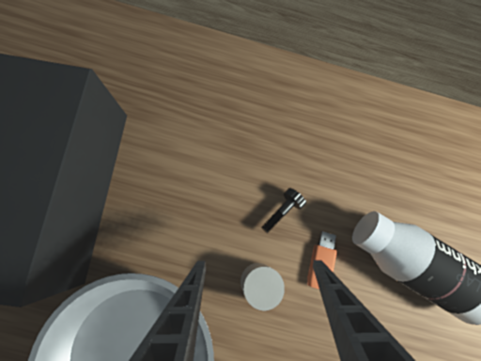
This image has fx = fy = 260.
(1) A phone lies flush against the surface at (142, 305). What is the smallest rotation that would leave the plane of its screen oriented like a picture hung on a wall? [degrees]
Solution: Around 90 degrees.
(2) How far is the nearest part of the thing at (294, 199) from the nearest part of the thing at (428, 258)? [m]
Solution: Around 0.05 metres.
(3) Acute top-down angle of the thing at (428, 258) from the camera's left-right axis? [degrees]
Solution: Around 32 degrees.
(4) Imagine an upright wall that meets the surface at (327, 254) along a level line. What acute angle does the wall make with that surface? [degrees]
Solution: Around 89 degrees.
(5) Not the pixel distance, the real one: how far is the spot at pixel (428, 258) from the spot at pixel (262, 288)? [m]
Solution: Around 0.12 metres.
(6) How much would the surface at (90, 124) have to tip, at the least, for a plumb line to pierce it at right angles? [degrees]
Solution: Around 90 degrees.
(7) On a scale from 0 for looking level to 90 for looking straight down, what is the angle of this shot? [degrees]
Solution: Around 77 degrees.
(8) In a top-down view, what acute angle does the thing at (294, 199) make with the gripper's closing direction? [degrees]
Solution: Around 45 degrees.
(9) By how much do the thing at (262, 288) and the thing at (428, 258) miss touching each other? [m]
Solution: Around 0.06 metres.
